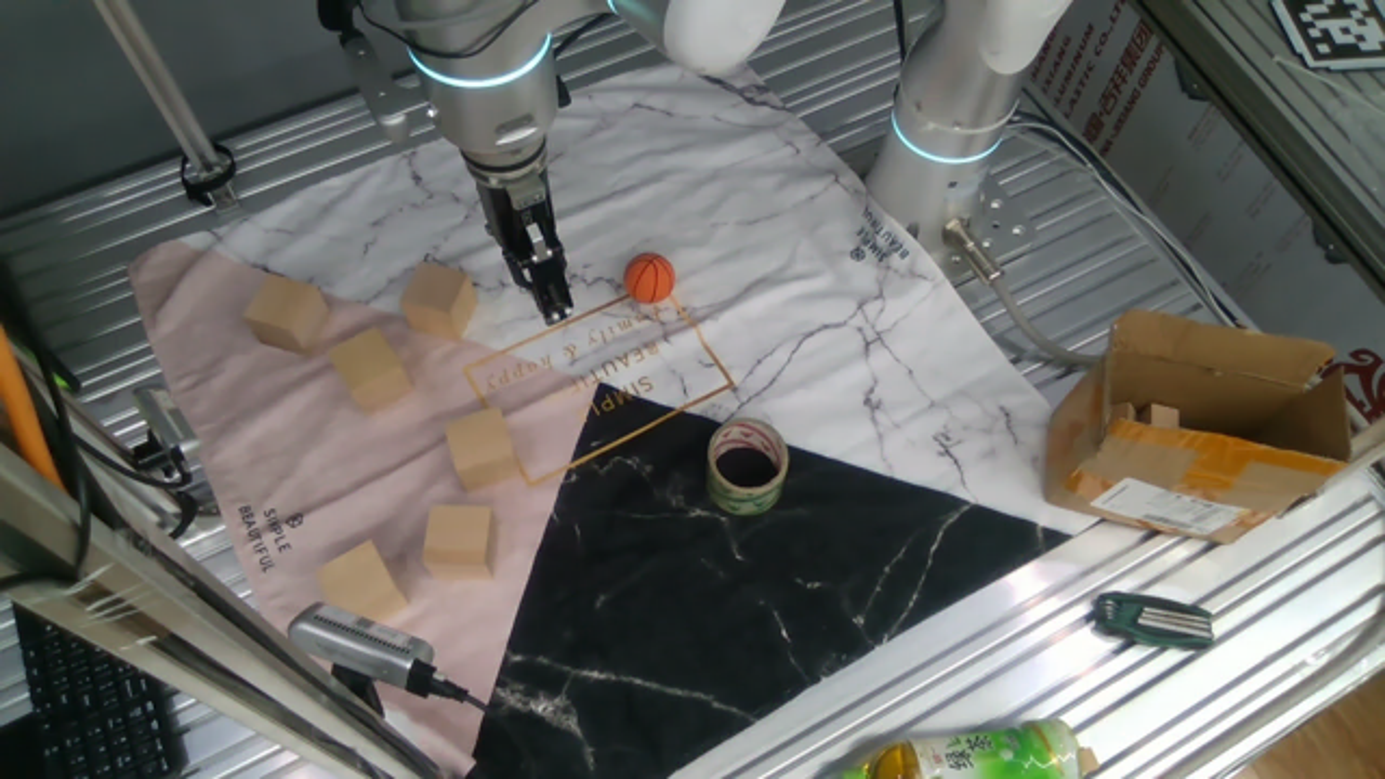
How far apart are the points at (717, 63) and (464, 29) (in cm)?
16.5
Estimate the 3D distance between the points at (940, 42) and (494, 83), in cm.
49.0
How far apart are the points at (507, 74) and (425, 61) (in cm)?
5.5
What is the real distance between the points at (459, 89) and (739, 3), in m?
0.210
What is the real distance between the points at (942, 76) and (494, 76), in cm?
50.2
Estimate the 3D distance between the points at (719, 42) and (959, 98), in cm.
44.9
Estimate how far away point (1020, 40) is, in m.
0.929
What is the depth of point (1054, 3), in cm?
91.1
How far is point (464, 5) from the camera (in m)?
0.625
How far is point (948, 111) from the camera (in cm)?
101.9
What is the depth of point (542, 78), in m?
0.720
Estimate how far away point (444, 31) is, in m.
0.643
